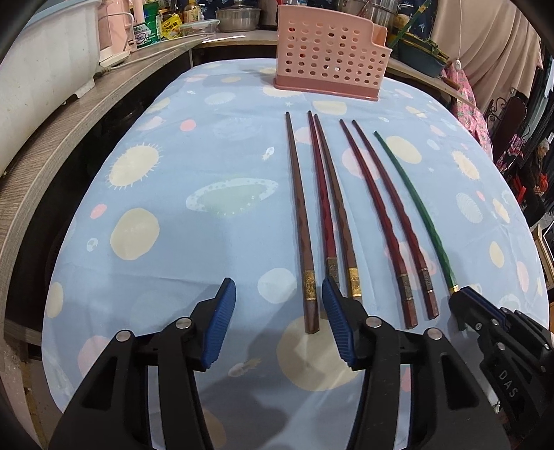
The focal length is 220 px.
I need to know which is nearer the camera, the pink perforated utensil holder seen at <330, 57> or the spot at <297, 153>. the spot at <297, 153>
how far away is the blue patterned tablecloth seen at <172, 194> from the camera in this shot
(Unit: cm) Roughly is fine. 17 cm
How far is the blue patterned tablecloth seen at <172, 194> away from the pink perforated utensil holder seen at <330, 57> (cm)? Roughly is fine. 29 cm
